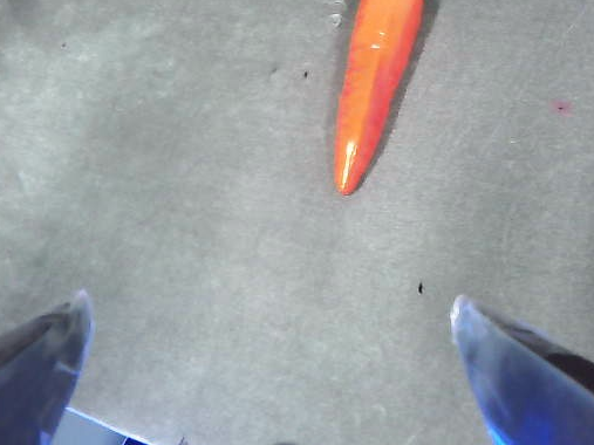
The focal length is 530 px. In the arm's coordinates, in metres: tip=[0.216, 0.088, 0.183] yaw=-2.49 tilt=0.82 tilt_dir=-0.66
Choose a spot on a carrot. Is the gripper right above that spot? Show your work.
Carrot: pixel (390, 6)
Spot straight below the gripper: (355, 384)
Offset right in the picture: about 0.037 m
Offset up in the picture: about 0.211 m
Picture right, in the arm's axes = (cos(yaw), sin(yaw)) = (cos(-2.49), sin(-2.49)) = (-0.795, -0.606)
Picture up, in the arm's axes = (-sin(yaw), cos(yaw)) = (0.606, -0.795)
Move = offset right * picture right + offset up * picture up = 0.037 * (-0.795, -0.606) + 0.211 * (0.606, -0.795) = (0.098, -0.190) m
Goal = tip + move = (0.216, 0.088) + (0.098, -0.190) = (0.314, -0.102) m
Length of the move = sqrt(0.098^2 + (-0.190)^2) = 0.214 m
Lined up (within 0.02 m)? 0.214 >= 0.02, so no
